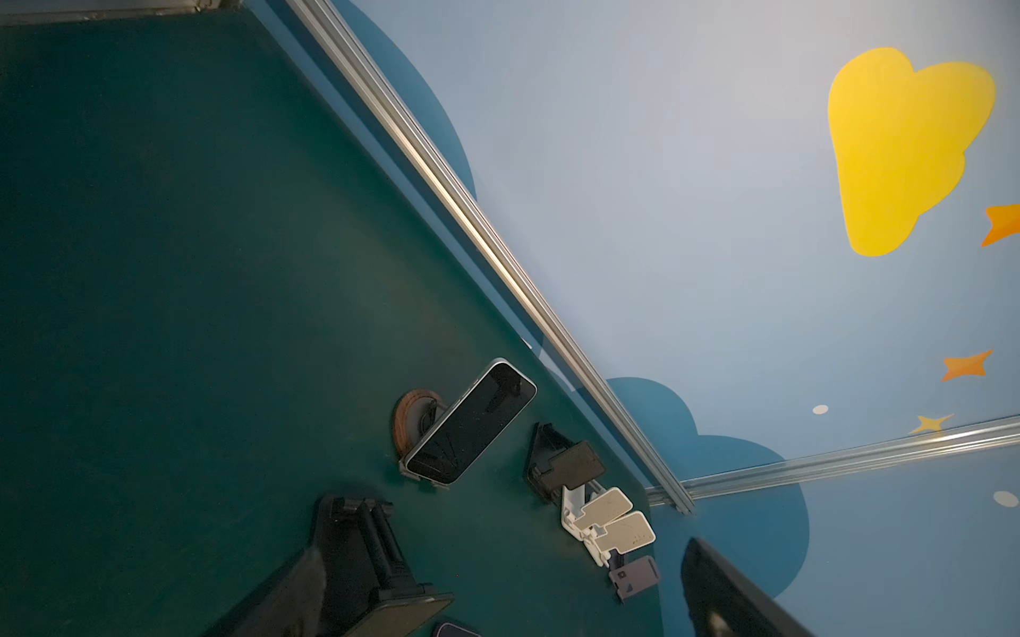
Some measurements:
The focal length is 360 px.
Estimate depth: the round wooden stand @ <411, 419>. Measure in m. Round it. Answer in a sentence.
In this image, the depth of the round wooden stand @ <411, 419> is roughly 0.38 m.

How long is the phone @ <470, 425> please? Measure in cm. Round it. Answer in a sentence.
Along its longest axis, the phone @ <470, 425> measures 15 cm.

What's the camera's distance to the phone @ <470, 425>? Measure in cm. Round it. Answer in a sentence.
Looking through the camera, the phone @ <470, 425> is about 36 cm away.

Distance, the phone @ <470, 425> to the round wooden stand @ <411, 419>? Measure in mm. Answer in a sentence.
The distance separating the phone @ <470, 425> and the round wooden stand @ <411, 419> is roughly 70 mm.

